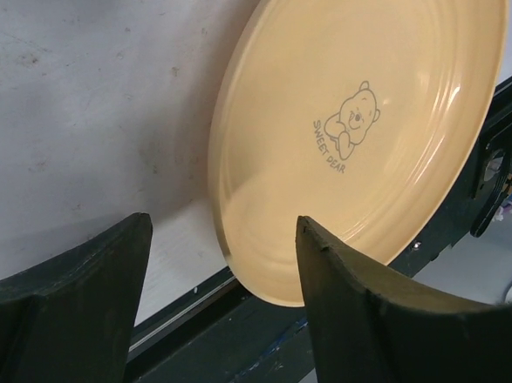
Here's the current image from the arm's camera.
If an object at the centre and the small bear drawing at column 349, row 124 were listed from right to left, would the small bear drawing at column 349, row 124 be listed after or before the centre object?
Before
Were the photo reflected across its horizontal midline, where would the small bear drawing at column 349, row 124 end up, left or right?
Right
